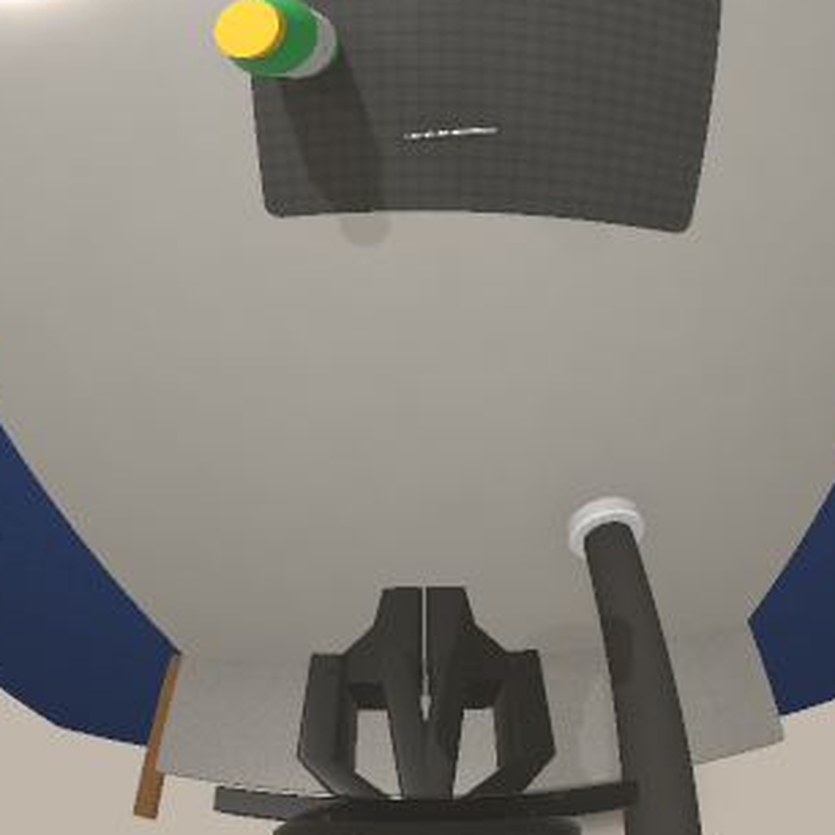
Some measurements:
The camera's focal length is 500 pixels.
[request] Is the bottle at (266, 28) beyond where the jaws end up after a 0.08 m advance along their pointing direction? Answer yes or no.
[reply] Yes
[request] Relative to my gripper, is the bottle at (266, 28) on the left or the right?
[reply] The bottle at (266, 28) is positioned to the gripper's left.
[request] Measure the sideways offset of point (383, 386) from the jaws.
[reply] To be in line with point (383, 386), the fingertips should slide 0.029 m left.
[request] Looking at the image, does point (195, 386) sit to the right of the end effector? Answer yes or no.
[reply] No
[request] how far is point (383, 386) in front of gripper along the direction its pointing
[reply] The axial distance from the jaws to point (383, 386) is 0.284 m.
[request] How far does the camera sit from point (195, 386)?
[reply] The depth of point (195, 386) is 0.424 m.
